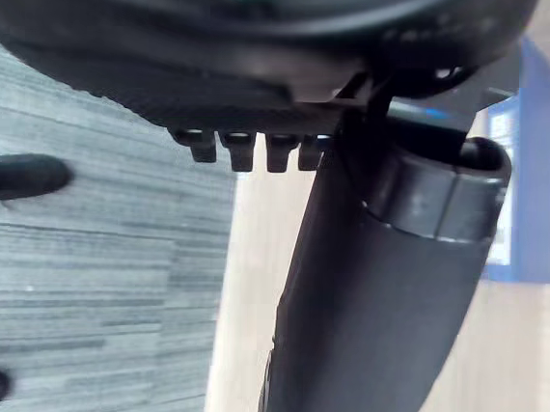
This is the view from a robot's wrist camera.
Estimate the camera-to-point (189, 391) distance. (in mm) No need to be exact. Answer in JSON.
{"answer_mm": 614}
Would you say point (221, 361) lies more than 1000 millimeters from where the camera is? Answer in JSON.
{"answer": false}
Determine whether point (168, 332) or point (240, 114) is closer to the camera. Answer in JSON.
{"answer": "point (240, 114)"}
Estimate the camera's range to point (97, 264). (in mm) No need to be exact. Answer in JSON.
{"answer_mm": 542}
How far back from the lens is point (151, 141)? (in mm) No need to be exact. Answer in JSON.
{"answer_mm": 599}
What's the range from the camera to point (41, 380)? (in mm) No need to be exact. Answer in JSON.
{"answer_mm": 491}
